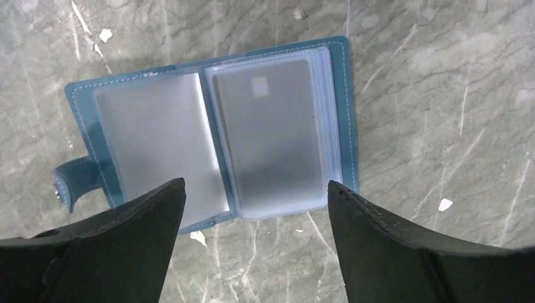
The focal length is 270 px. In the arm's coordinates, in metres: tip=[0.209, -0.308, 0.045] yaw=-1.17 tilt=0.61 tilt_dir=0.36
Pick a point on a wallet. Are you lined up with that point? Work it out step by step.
Wallet: at (235, 122)
Spot straight below the gripper: (256, 173)
Error right in the image ≈ -0.013 m
Error up in the image ≈ 0.031 m
Image right, in the arm's axes = (cos(yaw), sin(yaw)) = (cos(-1.17), sin(-1.17)) = (0.390, -0.921)
Image up, in the arm's axes = (-sin(yaw), cos(yaw)) = (0.921, 0.390)
Move = error right · image right + error up · image up = -0.013 · (0.390, -0.921) + 0.031 · (0.921, 0.390) = (0.023, 0.024) m
Goal = tip + move = (0.209, -0.308) + (0.023, 0.024) = (0.232, -0.284) m
Length of the move = √(0.023² + 0.024²) = 0.033 m
Lined up (within 0.02 m)? 0.033 ≥ 0.02, so no
